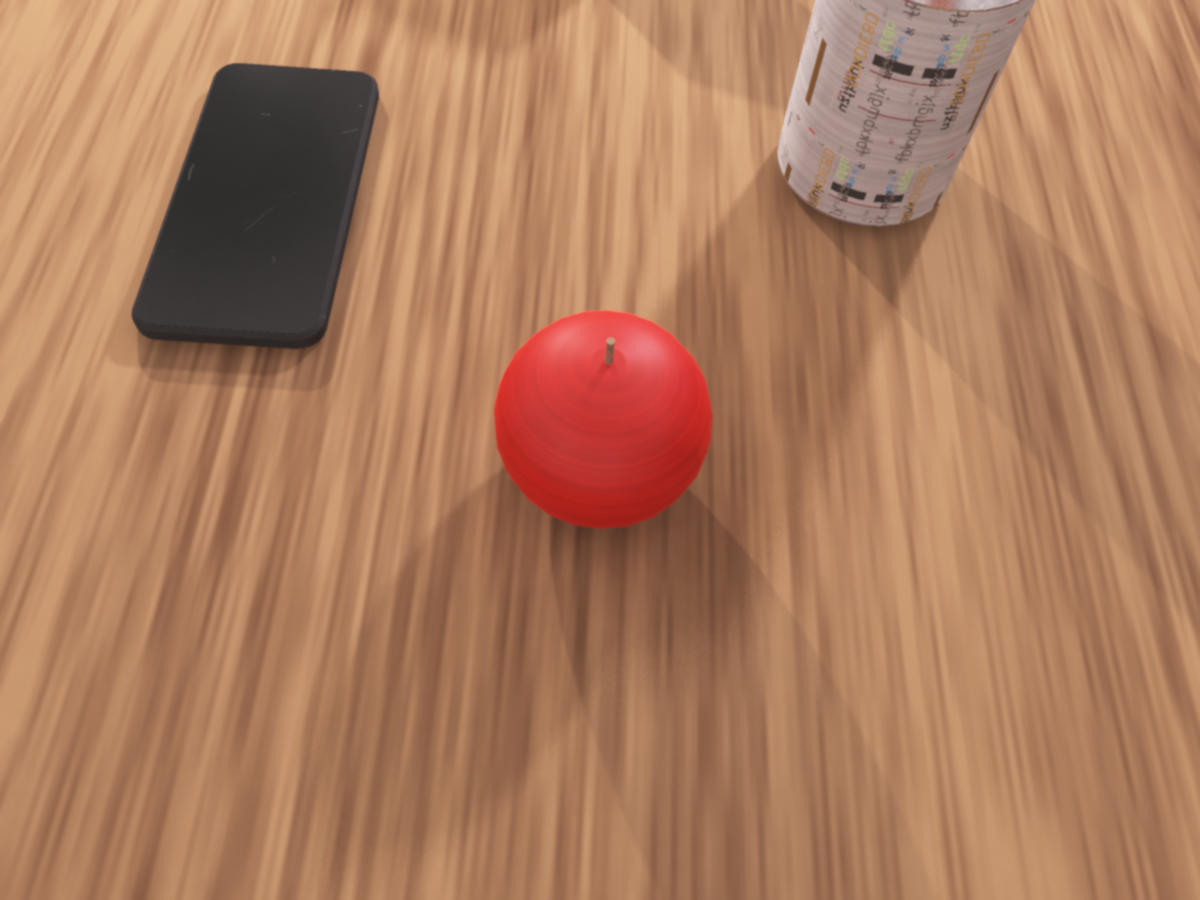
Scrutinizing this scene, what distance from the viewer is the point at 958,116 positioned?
38.0 centimetres

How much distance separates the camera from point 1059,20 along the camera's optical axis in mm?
506

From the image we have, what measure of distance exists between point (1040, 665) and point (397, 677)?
0.207m

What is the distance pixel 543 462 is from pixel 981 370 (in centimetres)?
18.7

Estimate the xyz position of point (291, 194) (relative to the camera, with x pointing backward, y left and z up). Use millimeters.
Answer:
(-412, 123, 102)

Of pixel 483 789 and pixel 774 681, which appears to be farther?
pixel 774 681

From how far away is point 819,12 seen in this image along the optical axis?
376mm

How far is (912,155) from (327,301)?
8.98 inches

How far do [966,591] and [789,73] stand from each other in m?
0.259

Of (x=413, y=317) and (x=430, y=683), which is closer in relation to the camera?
(x=430, y=683)

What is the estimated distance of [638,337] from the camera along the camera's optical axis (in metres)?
0.316

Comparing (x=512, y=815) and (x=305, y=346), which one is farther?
(x=305, y=346)

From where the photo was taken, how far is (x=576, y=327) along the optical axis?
319mm

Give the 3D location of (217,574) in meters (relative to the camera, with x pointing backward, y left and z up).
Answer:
(-0.337, 0.125, -0.041)

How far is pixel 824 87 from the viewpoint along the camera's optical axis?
386 mm

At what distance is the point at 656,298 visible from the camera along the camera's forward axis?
0.405 meters

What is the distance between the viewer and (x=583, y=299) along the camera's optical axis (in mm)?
403
